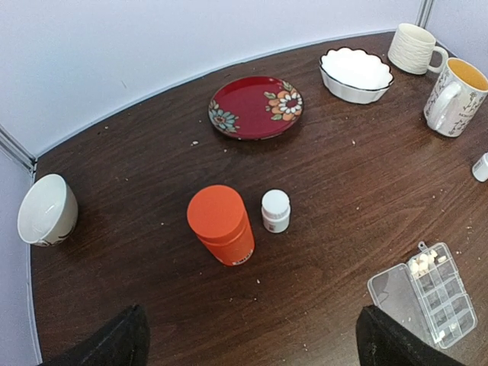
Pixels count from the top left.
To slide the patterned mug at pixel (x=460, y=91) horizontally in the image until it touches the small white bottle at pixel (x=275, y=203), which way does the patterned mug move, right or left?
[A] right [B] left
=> B
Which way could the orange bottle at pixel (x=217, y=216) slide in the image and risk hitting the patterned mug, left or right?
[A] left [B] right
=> B
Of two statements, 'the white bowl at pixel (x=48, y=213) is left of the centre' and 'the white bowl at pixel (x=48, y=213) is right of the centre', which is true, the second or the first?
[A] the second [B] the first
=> B
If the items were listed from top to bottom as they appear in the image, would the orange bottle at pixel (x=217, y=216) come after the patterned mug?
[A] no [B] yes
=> B
